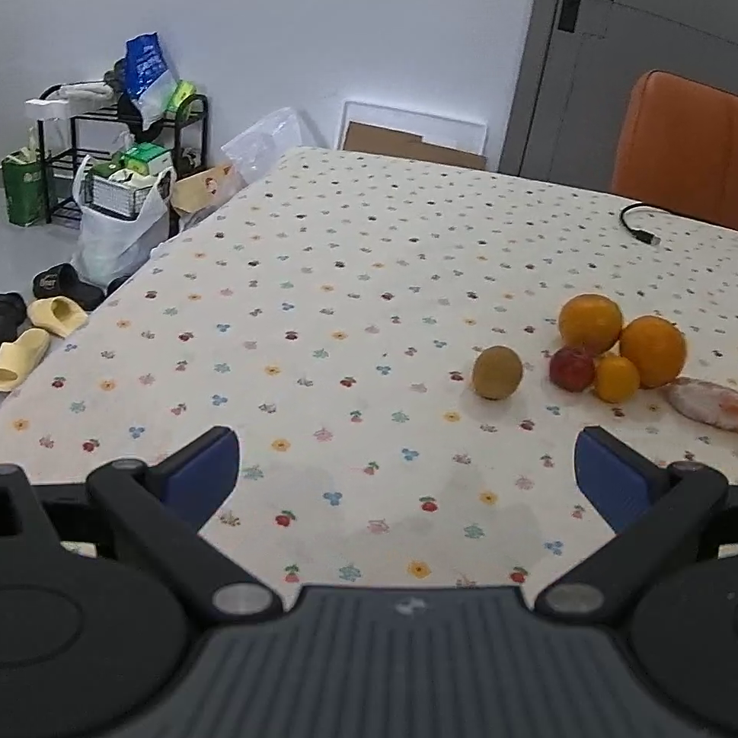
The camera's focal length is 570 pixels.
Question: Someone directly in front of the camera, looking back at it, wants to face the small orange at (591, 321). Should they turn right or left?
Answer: left

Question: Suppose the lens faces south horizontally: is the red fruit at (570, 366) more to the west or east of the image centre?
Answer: west

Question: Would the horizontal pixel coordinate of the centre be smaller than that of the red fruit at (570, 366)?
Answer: yes

